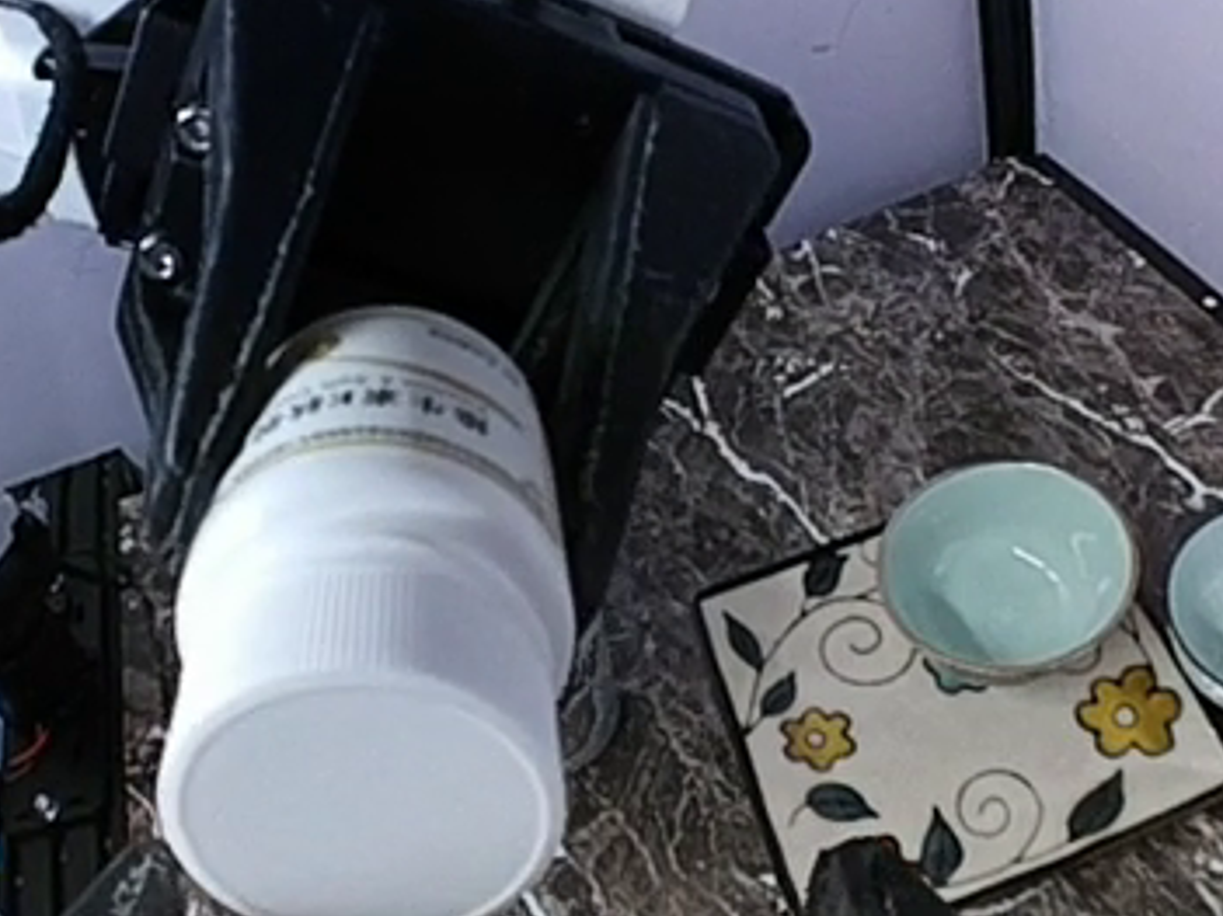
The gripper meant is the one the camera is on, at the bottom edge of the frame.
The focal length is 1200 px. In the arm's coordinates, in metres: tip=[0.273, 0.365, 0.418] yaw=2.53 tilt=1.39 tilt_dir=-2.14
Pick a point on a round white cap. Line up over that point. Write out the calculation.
Round white cap: at (367, 757)
Spot straight below the gripper: (504, 904)
Offset right in the picture: about -0.002 m
Offset up in the picture: about -0.003 m
Picture right, in the arm's axes = (cos(yaw), sin(yaw)) = (cos(2.53), sin(2.53)) = (-0.819, 0.574)
Picture up, in the arm's axes = (-sin(yaw), cos(yaw)) = (-0.574, -0.819)
Move = offset right * picture right + offset up * picture up = -0.002 * (-0.819, 0.574) + (-0.003) * (-0.574, -0.819) = (0.003, 0.001) m
New position = tip + move = (0.273, 0.365) + (0.003, 0.001) = (0.276, 0.366) m
Length of the move = sqrt(0.003^2 + 0.001^2) = 0.003 m
Already lined up (within 0.02 m)? 0.003 < 0.02, so yes
